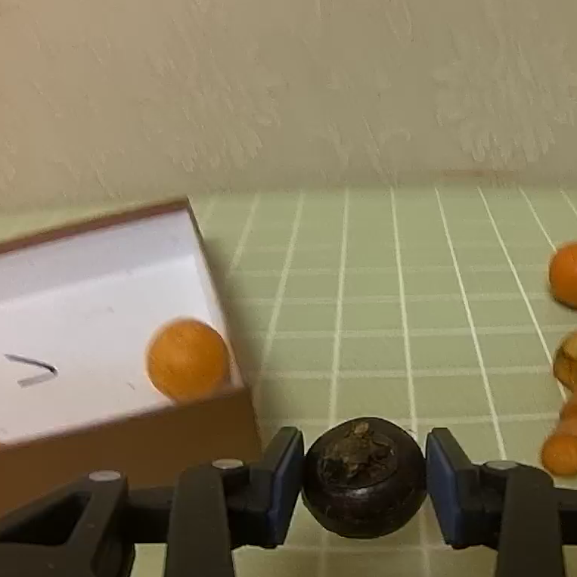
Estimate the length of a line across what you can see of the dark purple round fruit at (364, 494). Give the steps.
True size ≈ 3.2 cm
Opposite edges: (364, 417), (364, 538)
Apparent size = 538 − 417 = 121 px
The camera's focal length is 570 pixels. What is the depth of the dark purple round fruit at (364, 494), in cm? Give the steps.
Depth = focal length × true size ÷ apparent size = 570 × 3.2 ÷ 121 = 15.1 cm
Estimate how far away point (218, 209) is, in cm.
45.8
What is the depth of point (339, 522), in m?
0.14
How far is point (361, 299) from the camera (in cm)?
34.3
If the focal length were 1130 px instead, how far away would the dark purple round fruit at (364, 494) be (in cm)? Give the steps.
Depth = focal length × true size ÷ apparent size = 1130 × 3.2 ÷ 121 = 29.9 cm
